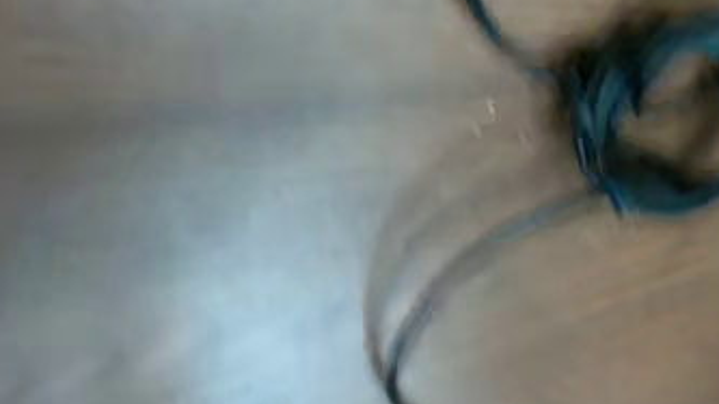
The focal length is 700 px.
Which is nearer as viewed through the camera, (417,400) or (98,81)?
(98,81)

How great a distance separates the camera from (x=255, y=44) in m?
0.23

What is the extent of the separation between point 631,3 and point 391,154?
0.364 ft

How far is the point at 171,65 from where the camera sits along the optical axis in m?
0.23

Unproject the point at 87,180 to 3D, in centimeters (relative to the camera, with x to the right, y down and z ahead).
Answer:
(-8.6, -0.7, 23.3)

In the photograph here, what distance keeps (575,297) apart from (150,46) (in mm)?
214

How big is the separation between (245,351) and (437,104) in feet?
0.40

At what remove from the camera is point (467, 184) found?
27.7 centimetres

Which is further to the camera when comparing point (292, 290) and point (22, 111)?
point (292, 290)

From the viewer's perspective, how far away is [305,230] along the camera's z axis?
26.3 centimetres

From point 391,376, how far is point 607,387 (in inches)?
5.06

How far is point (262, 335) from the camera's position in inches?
10.93

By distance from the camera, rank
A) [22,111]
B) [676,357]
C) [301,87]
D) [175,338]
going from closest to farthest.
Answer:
[22,111], [301,87], [175,338], [676,357]

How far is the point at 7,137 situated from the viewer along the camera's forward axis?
22.0 cm

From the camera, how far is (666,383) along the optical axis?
372 millimetres

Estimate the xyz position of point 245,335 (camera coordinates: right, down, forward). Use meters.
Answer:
(-0.043, 0.052, 0.275)

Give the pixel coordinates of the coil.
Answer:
[692,111]

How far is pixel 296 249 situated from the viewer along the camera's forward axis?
26.6 centimetres
